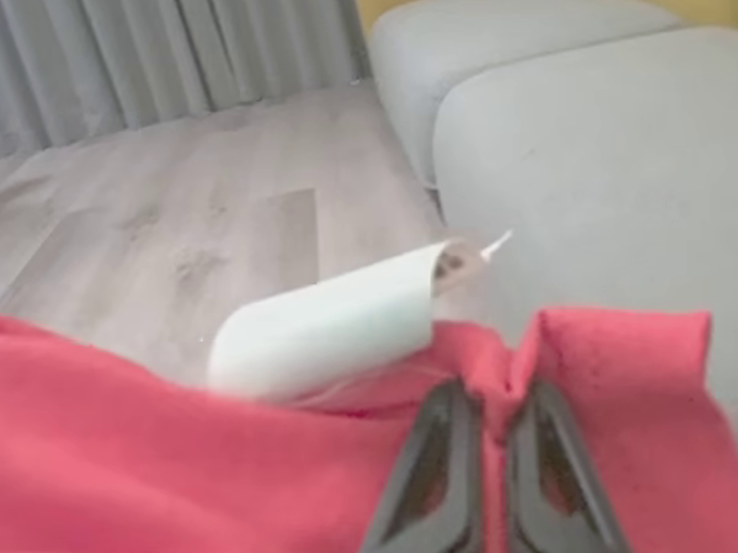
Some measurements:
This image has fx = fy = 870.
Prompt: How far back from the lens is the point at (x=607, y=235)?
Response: Maybe 29.5 in.

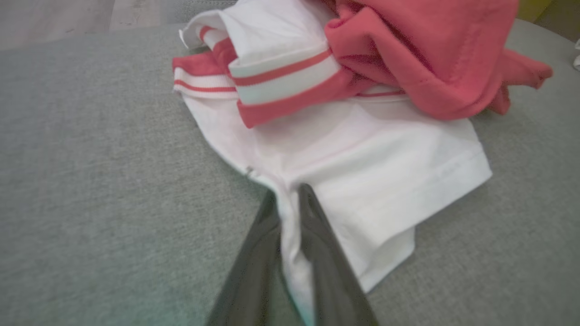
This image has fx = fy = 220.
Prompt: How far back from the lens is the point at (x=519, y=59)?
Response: Maybe 4.4 in.

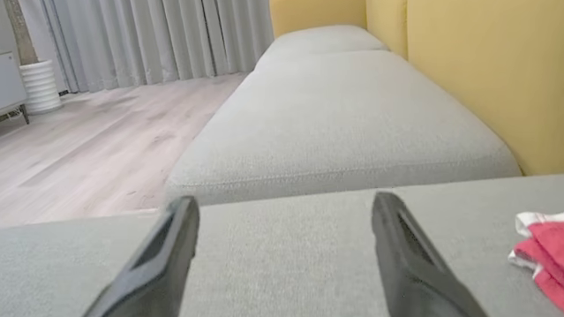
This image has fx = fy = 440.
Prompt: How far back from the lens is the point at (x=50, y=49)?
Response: Maybe 146.5 in.

